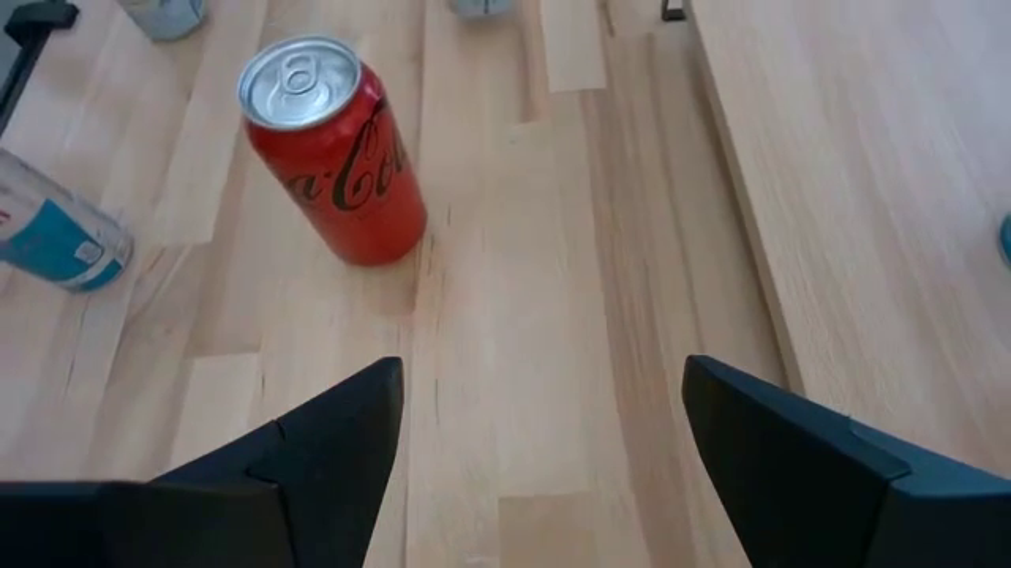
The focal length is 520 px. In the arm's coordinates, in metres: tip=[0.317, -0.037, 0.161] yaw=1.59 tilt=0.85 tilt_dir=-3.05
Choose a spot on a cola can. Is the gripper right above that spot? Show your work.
Cola can: pixel (335, 150)
Where the gripper would land: (550, 479)
Error right in the picture ~ -0.088 m
Error up in the picture ~ 0.120 m
Picture right, in the arm's axes = (cos(yaw), sin(yaw)) = (cos(1.59), sin(1.59)) = (-0.019, 1.000)
Picture up, in the arm's axes = (-sin(yaw), cos(yaw)) = (-1.000, -0.019)
Move = error right * picture right + error up * picture up = -0.088 * (-0.019, 1.000) + 0.120 * (-1.000, -0.019) = (-0.118, -0.090) m
New position = tip + move = (0.317, -0.037) + (-0.118, -0.090) = (0.199, -0.127) m
Length of the move = sqrt((-0.118)**2 + (-0.090)**2) = 0.148 m
Lined up (within 0.02 m)? 0.148 >= 0.02, so no
